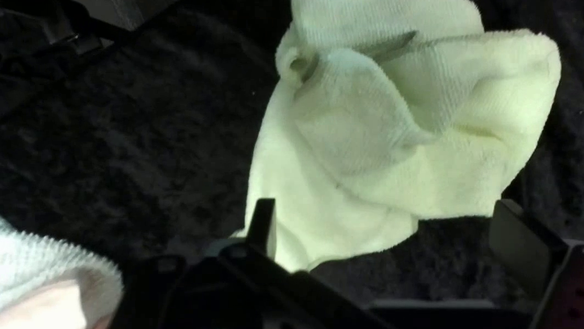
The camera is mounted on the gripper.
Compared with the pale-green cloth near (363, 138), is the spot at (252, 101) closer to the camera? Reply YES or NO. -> NO
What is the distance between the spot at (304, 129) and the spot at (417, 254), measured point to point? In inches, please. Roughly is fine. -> 5 in
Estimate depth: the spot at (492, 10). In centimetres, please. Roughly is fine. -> 25 cm
